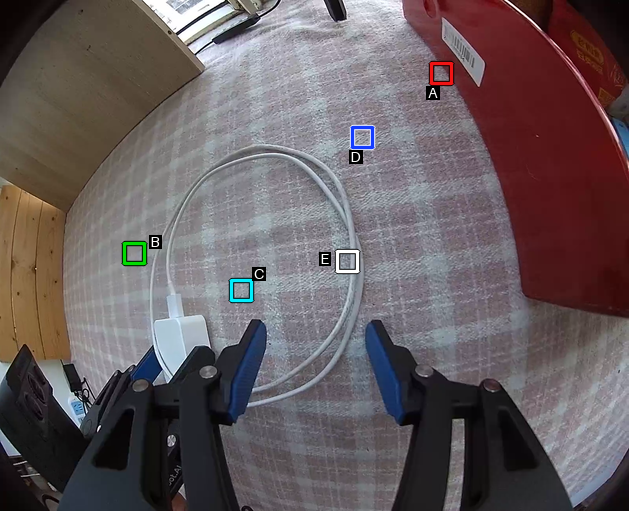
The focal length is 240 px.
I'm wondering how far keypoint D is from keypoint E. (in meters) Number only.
0.075

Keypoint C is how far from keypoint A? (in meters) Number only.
0.205

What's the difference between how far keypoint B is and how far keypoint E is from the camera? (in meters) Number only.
0.070

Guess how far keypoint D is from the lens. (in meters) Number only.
0.129

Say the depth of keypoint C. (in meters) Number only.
0.149

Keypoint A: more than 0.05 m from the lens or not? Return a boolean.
true

